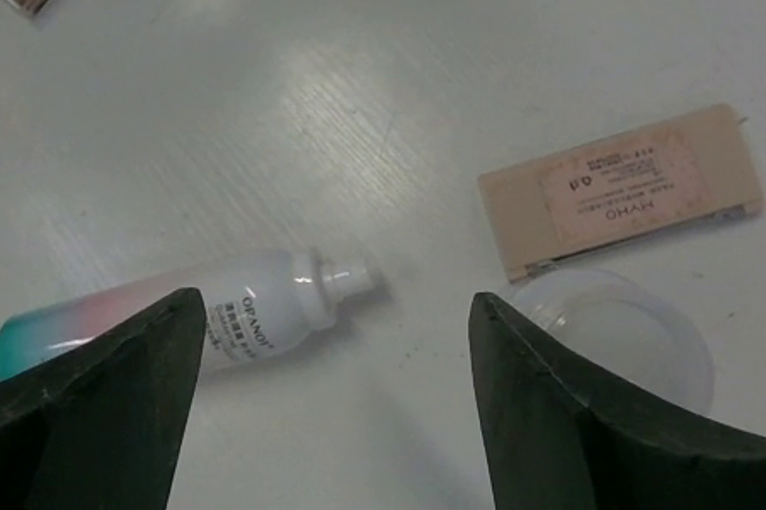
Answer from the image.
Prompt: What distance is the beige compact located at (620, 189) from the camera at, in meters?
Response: 0.27 m

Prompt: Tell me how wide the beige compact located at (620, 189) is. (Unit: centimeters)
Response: 4 cm

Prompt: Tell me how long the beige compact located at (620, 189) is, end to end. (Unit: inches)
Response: 4 in

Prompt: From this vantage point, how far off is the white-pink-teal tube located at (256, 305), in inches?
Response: 10 in

